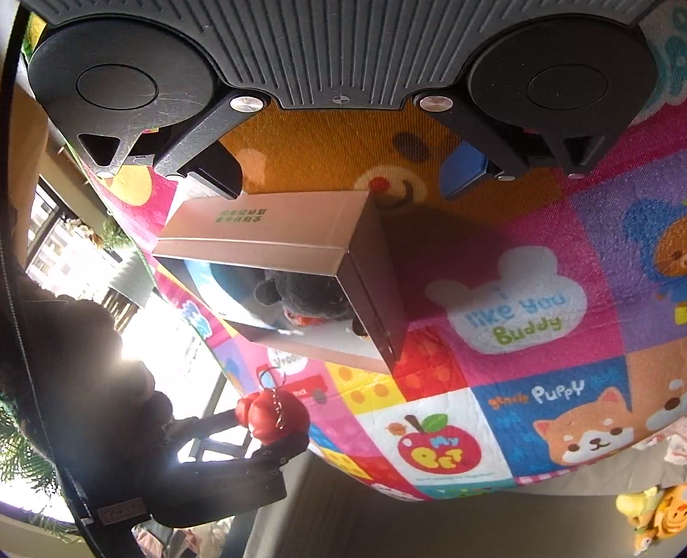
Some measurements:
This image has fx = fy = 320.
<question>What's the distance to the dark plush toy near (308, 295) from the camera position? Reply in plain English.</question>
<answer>20.9 centimetres.</answer>
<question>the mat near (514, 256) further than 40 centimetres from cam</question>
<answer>No</answer>
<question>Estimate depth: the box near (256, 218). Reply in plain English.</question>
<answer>Somewhere near 22.6 centimetres.</answer>
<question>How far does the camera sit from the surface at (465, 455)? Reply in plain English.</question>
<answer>The surface at (465, 455) sits about 39.4 centimetres away.</answer>
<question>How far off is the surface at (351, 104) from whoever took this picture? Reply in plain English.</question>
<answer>6.3 centimetres, roughly.</answer>
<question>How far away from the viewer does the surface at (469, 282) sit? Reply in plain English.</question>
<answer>Its depth is about 26.5 centimetres.</answer>
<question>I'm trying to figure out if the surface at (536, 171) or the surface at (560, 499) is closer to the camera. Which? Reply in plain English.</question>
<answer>The surface at (536, 171) is nearer.</answer>
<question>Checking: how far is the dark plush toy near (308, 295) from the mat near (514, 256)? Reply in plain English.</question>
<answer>15.3 centimetres or so.</answer>
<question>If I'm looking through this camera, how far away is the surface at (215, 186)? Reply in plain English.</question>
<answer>It's roughly 11.5 centimetres from the lens.</answer>
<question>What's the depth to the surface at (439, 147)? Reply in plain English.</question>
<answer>Roughly 16.4 centimetres from the viewpoint.</answer>
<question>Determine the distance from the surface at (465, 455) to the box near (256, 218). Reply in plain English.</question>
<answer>They're about 42.4 centimetres apart.</answer>
